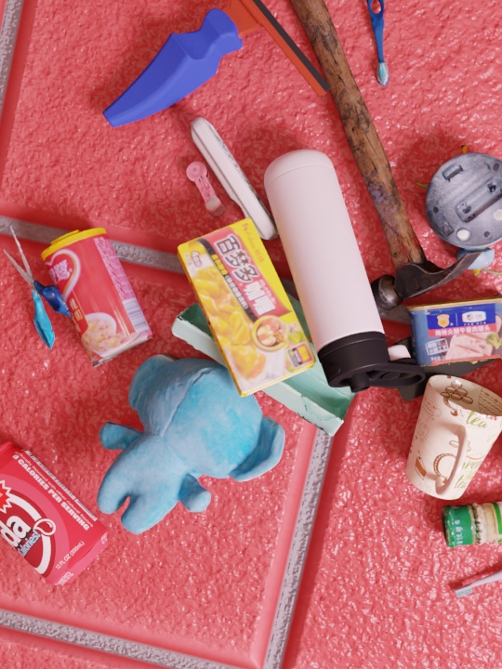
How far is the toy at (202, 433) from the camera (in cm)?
81.7
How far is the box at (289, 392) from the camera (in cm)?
81.7
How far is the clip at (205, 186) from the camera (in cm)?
83.8
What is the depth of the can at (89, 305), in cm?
83.3
